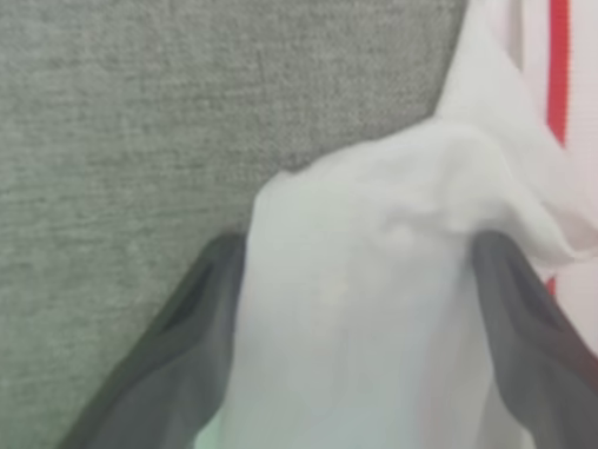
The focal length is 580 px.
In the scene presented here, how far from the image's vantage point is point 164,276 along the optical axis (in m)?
0.103

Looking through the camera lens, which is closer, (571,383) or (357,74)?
(571,383)

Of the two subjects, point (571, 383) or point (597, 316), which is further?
point (597, 316)

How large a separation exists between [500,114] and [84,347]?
0.084 metres

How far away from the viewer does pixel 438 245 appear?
3.98 inches

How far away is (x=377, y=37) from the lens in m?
0.101

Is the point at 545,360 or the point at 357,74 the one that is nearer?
the point at 545,360

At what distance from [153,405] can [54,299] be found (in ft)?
0.127

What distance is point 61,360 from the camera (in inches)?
4.07

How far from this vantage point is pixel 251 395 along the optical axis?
0.335 ft

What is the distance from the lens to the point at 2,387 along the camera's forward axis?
0.340ft

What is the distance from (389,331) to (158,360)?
0.042 meters

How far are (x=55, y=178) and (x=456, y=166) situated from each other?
68mm

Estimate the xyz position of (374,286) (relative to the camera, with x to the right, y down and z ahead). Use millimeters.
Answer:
(13, 11, 102)

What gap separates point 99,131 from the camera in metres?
0.101

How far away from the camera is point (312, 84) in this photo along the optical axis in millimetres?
101

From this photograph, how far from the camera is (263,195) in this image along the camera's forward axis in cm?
10.2

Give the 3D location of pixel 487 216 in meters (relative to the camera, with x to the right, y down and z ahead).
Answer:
(0.034, -0.002, 0.101)

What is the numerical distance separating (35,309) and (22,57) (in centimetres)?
4.2

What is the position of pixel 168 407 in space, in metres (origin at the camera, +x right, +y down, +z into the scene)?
(-0.016, 0.022, 0.073)

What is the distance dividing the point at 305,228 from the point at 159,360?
0.035 m
